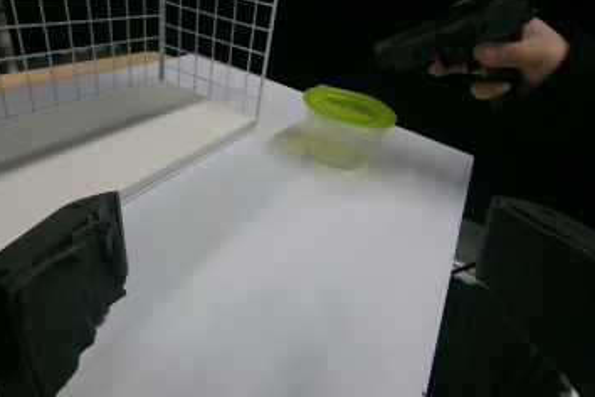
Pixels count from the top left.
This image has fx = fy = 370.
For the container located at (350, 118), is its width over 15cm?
no
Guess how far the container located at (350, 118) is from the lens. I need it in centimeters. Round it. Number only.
37
